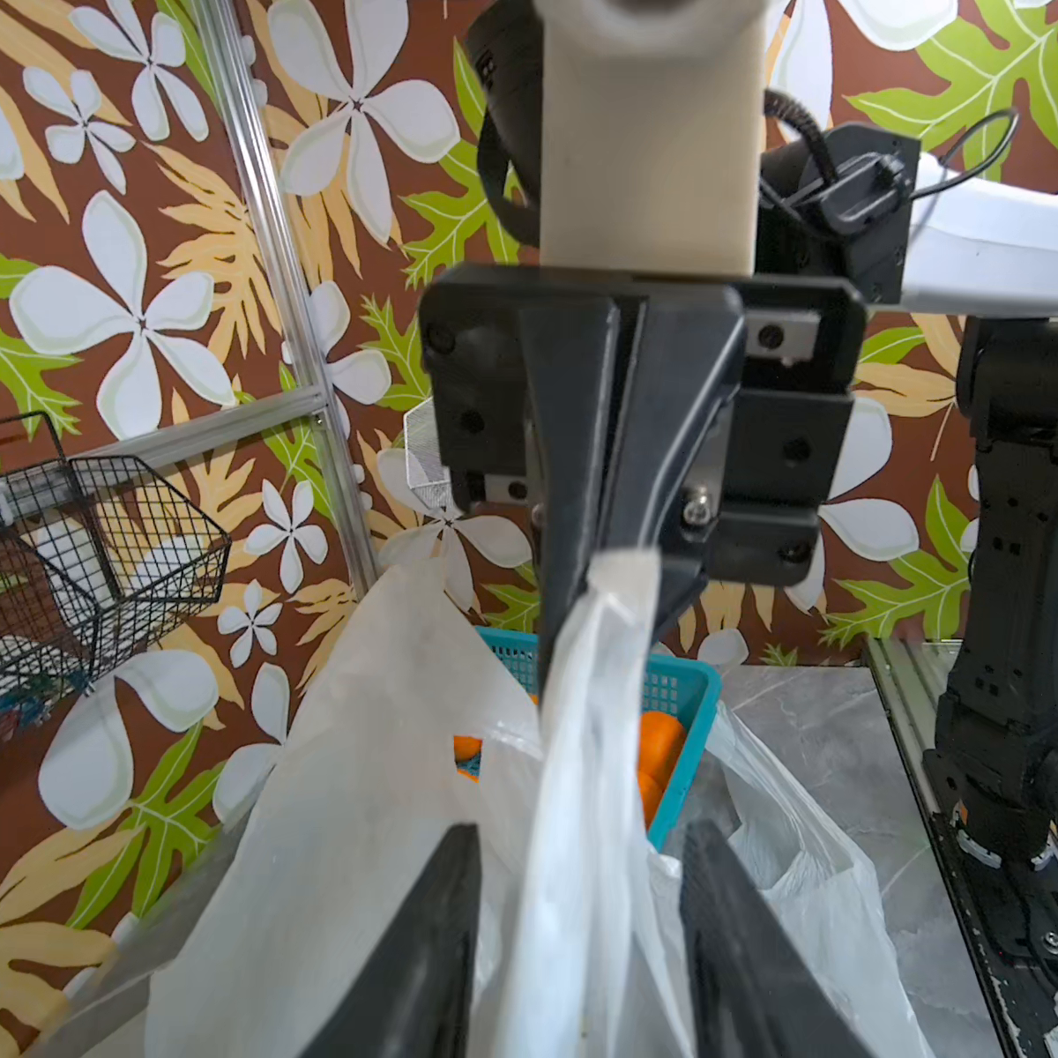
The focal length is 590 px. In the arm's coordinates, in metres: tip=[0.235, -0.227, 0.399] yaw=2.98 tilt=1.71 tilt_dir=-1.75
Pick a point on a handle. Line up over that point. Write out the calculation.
Handle: at (586, 733)
Spot straight below the gripper: (578, 858)
Gap right in the image ≈ 0.005 m
Gap up in the image ≈ -0.009 m, ignoring height (the point only appears above the landing spot because of the viewpoint)
Image right, in the arm's axes = (cos(yaw), sin(yaw)) = (cos(2.98), sin(2.98)) = (-0.987, 0.161)
Image up, in the arm's axes = (-sin(yaw), cos(yaw)) = (-0.161, -0.987)
Move = gap right × image right + gap up × image up = 0.005 × (-0.987, 0.161) + (-0.009) × (-0.161, -0.987) = (-0.003, 0.010) m
Target = tip + move = (0.235, -0.227) + (-0.003, 0.010) = (0.232, -0.217) m
Distance to move = √((-0.003)² + 0.010²) = 0.010 m
Already lined up (within 0.02 m)? 0.010 < 0.02, so yes
